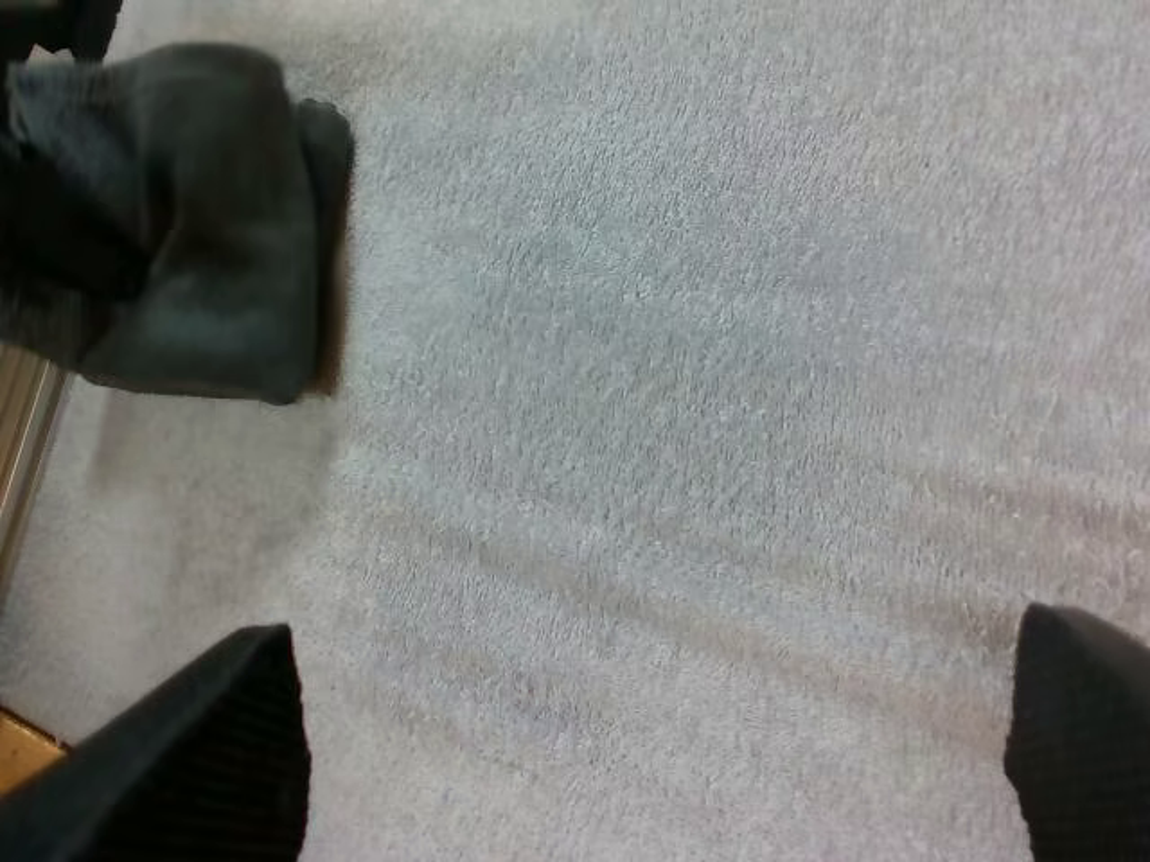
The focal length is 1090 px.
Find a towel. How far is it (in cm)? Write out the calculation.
Position in the image: (205, 252)
Edge pixels: (169, 392), (182, 45)
Span in pixels = √((182 − 169)² + (392 − 45)²) = 347 px
Real span ≈ 15.7 cm
Depth = focal length × real span / span in pixels = 1090 × 15.7 / 347 = 49.3 cm
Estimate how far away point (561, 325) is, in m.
0.45
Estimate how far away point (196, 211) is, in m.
0.49
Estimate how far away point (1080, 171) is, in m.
0.35
